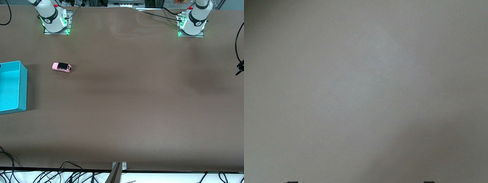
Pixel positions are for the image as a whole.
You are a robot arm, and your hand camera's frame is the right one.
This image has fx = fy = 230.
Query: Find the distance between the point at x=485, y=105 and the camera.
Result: 45.9 centimeters
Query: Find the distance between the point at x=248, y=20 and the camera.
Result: 51.3 centimeters
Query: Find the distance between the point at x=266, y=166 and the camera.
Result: 49.7 centimeters
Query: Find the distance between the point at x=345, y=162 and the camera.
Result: 48.1 centimeters
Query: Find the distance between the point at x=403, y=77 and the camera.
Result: 47.7 centimeters
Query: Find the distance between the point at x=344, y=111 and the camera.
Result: 48.6 centimeters
